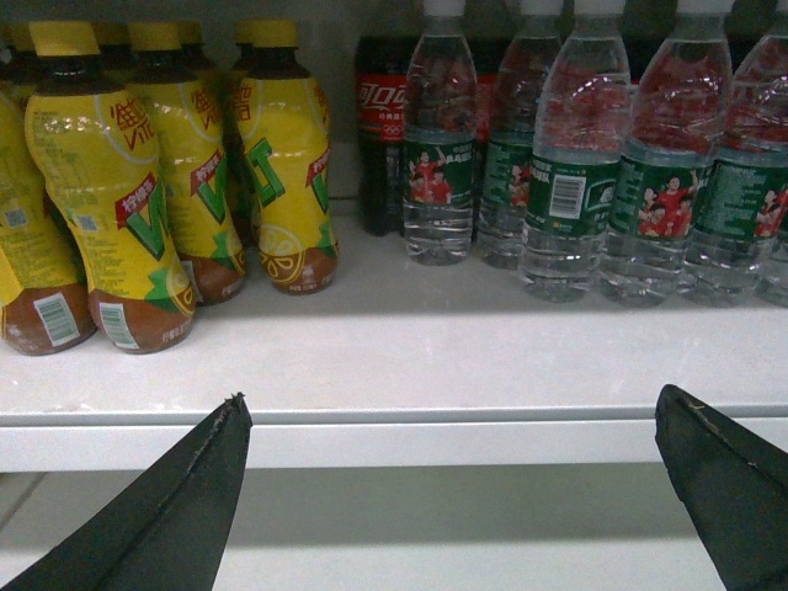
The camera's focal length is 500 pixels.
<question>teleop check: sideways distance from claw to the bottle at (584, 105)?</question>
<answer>About 11.5 centimeters to the right.</answer>
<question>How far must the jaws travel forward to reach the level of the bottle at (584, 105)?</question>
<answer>Looks like 28.5 centimeters.</answer>
